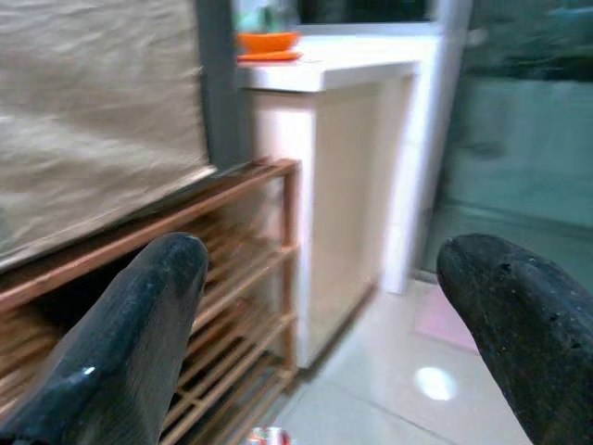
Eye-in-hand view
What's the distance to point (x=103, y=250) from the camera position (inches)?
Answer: 16.0 in.
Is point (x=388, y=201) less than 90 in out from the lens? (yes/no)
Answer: Yes.
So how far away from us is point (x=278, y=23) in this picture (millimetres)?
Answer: 983 mm.
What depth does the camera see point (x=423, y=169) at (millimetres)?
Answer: 1036 mm.
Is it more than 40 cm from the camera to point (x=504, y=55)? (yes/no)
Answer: Yes.
